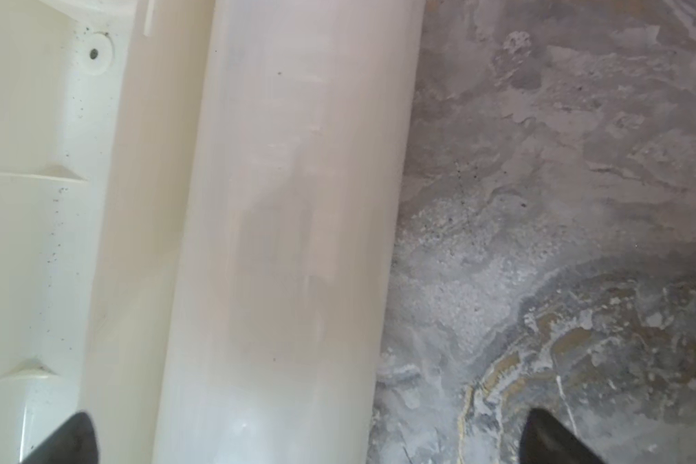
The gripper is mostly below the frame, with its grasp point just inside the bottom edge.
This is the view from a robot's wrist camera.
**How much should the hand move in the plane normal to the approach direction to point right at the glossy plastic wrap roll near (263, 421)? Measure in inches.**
Left by 0.6in, down by 0.9in.

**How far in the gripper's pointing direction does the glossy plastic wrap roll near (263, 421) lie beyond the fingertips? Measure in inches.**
Roughly 0.8in.

